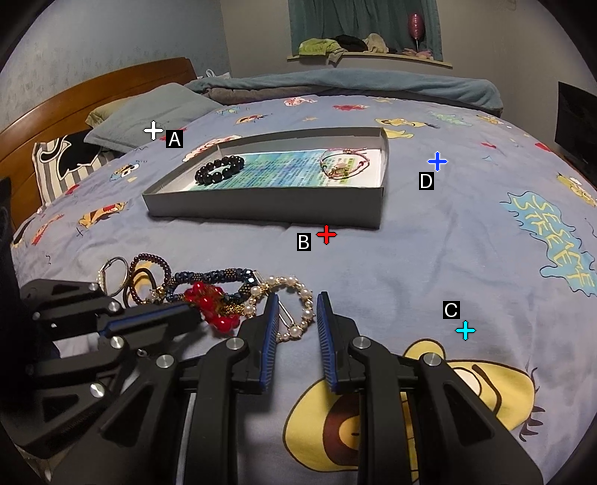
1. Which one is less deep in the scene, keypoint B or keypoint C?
Measured from the camera, the closer of keypoint B and keypoint C is keypoint C.
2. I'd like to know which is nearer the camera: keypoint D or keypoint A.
Of keypoint D and keypoint A, the lower depth value goes to keypoint D.
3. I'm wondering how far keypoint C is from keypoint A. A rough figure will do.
Going straight from keypoint A to keypoint C covers 1042 millimetres.
